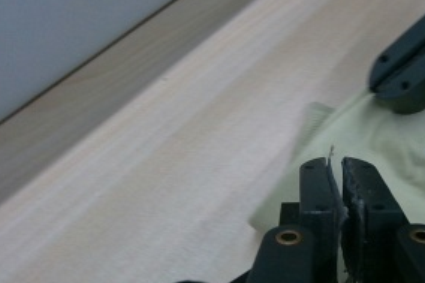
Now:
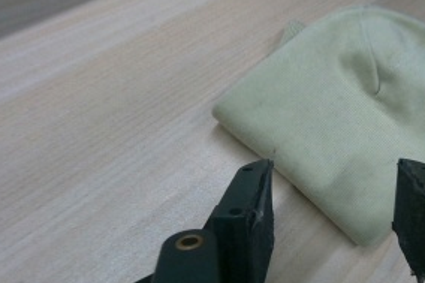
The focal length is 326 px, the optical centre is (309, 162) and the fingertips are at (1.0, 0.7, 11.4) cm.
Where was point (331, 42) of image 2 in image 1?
[358, 129]
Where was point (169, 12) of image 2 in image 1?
[185, 115]
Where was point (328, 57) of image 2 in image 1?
[357, 146]
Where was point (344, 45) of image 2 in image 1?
[372, 132]
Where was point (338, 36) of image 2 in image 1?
[367, 122]
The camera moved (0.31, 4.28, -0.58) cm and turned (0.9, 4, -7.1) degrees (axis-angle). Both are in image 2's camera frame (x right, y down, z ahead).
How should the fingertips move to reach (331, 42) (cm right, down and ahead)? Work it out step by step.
Match in image 1: (358, 129)
Lens distortion: small
Corrected for the turn = (358, 129) rotated by (-0.9, -4, 7.1) degrees = (338, 139)
Parallax in y = 139 - 42 = 97 px
Pixels from centre = 139 - 162 = -23 px
Depth = (focal length * move down - pixels from centre * move ahead) / parallax = (326 * 4.28 - (-23) * (-0.58)) / 97 = (1395.28 - 13.34) / 97 = 1381.94 / 97 = 14.2 cm
Right of the camera = (x - centre x) * depth / focal length = (331 - 309) * 14.2 / 326 = 1.0 cm
Down from the camera = (y - centre y) * depth / focal length = (42 - 162) * 14.2 / 326 = -5.2 cm
Offset = (right, down, depth) - fingertips = (1.0, -5.2, 14.2) - (1.0, 0.7, 11.4) = (0.0, -5.9, 2.8) cm
Is that point where the fingertips would close? no
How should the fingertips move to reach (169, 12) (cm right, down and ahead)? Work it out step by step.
Match in image 1: (185, 115)
Lens distortion: small
Corrected for the turn = (185, 115) rotated by (-0.9, -4, 7.1) degrees = (165, 102)
Parallax in y = 102 - 12 = 90 px
Pixels from centre = 102 - 162 = -60 px
Depth = (focal length * move down - pixels from centre * move ahead) / parallax = (326 * 4.28 - (-60) * (-0.58)) / 90 = (1395.28 - 34.8) / 90 = 1360.48 / 90 = 15.1 cm
Right of the camera = (x - centre x) * depth / focal length = (169 - 309) * 15.1 / 326 = -6.5 cm
Down from the camera = (y - centre y) * depth / focal length = (12 - 162) * 15.1 / 326 = -6.9 cm
Offset = (right, down, depth) - fingertips = (-6.5, -6.9, 15.1) - (1.0, 0.7, 11.4) = (-7.5, -7.6, 3.7) cm
Is that point where the fingertips would close? no
